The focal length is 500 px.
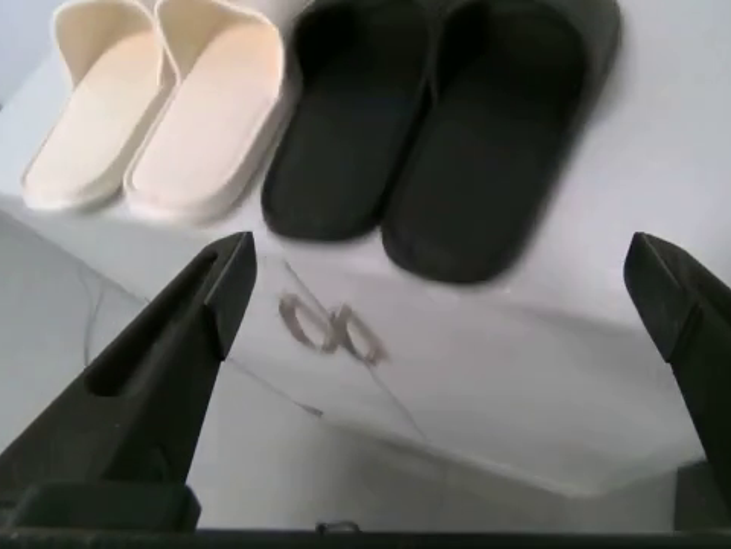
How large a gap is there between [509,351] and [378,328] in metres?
0.108

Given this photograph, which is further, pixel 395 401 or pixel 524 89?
pixel 395 401

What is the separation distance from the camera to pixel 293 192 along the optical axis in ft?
1.018

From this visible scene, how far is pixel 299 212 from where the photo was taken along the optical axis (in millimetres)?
305

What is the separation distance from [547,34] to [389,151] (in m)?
0.130

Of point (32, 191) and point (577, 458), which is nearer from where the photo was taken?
point (32, 191)

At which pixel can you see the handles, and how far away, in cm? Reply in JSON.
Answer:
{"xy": [331, 330], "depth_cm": 45.9}

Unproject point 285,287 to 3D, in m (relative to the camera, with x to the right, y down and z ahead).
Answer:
(-0.061, 0.010, 0.393)

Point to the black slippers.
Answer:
(497, 145)

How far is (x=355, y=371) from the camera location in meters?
0.586

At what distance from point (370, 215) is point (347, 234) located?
0.017 meters

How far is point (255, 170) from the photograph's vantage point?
0.329 metres

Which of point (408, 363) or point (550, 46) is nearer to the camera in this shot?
point (550, 46)

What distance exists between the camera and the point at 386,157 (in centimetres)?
30.4

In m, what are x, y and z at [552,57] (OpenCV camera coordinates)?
(0.118, -0.138, 0.305)

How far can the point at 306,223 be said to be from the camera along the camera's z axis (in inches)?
11.86

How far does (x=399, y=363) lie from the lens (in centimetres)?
48.2

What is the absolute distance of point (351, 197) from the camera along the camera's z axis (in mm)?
300

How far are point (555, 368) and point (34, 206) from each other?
0.376m
